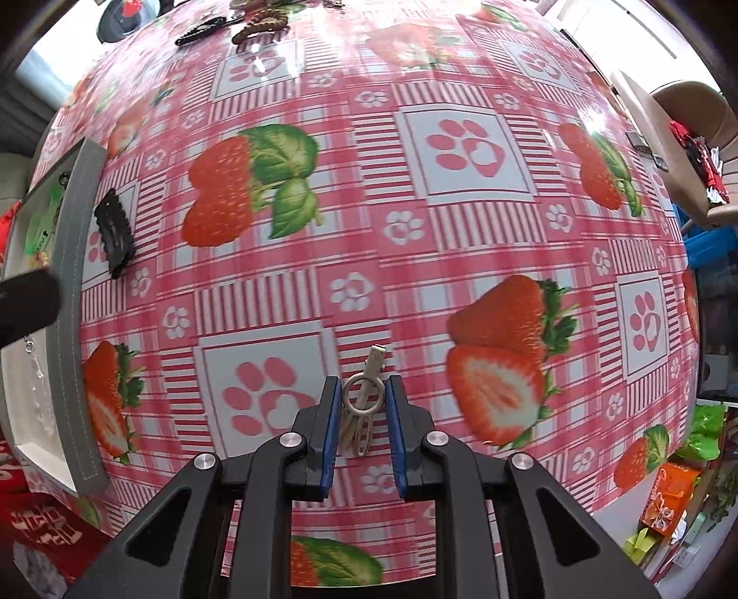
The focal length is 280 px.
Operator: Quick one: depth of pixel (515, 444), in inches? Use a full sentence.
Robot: Relative to the camera, pixel (515, 444) sits at a depth of 4.8 in.
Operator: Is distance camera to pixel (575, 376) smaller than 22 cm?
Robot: Yes.
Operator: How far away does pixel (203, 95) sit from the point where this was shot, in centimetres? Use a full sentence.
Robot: In camera coordinates, pixel (203, 95) has a depth of 14.7 cm.
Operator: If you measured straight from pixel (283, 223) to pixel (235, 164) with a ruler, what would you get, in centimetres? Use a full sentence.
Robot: Measured in 3D, the distance from pixel (283, 223) to pixel (235, 164) is 5.6 cm.
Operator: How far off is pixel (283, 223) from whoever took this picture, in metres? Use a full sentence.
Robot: The distance between the lens and pixel (283, 223) is 0.135 m.
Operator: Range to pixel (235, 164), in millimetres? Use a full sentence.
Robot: The distance between the lens and pixel (235, 164) is 139 mm.
